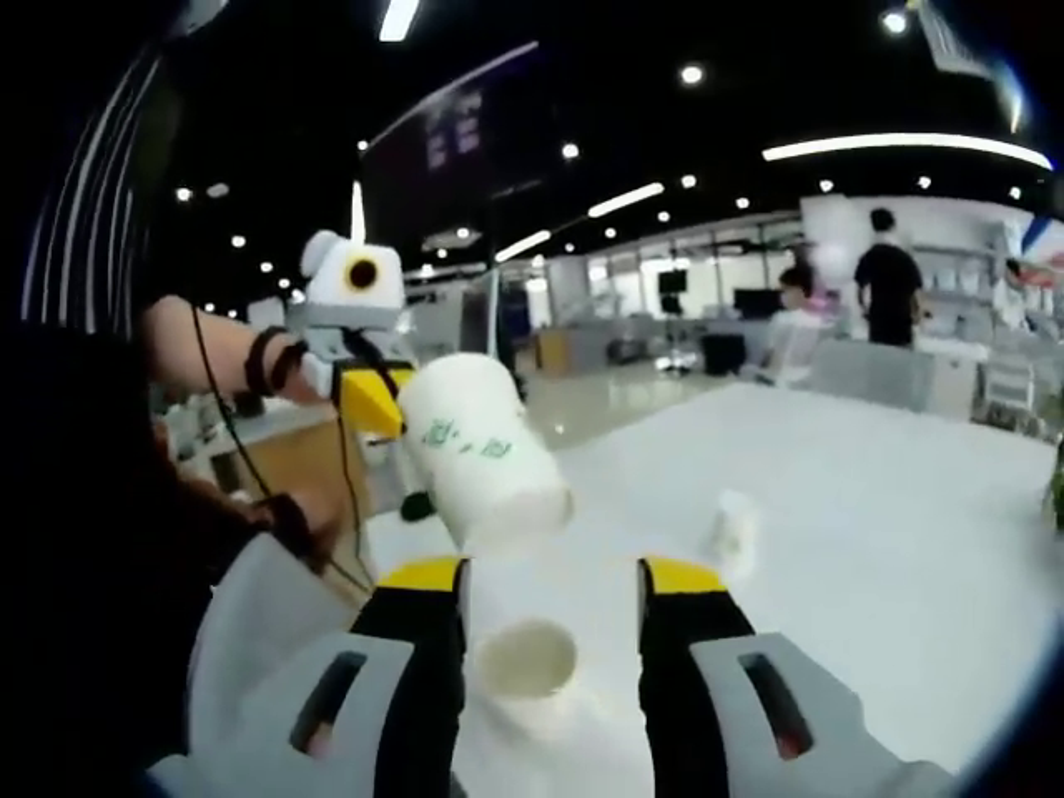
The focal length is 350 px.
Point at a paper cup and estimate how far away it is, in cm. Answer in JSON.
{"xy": [522, 664], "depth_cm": 17.3}
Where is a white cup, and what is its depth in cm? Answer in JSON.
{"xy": [489, 472], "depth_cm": 13.5}
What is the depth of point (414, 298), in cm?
569.6
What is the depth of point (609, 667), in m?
0.247
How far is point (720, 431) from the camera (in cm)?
72.9
